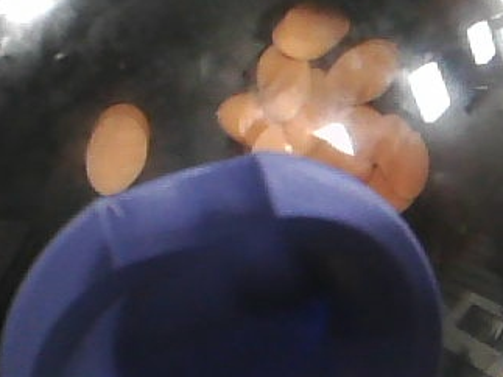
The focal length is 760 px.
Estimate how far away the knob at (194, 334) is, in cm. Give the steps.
Actual span ≈ 5.6 cm
Endpoints: (3, 334), (441, 334)
Span in the image = 441 - 3 = 438 px
Depth = focal length · actual span / span in the image = 760 · 5.6 / 438 = 9.7 cm
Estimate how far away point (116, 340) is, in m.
0.091
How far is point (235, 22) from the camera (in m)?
0.231
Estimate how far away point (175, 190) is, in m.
0.091
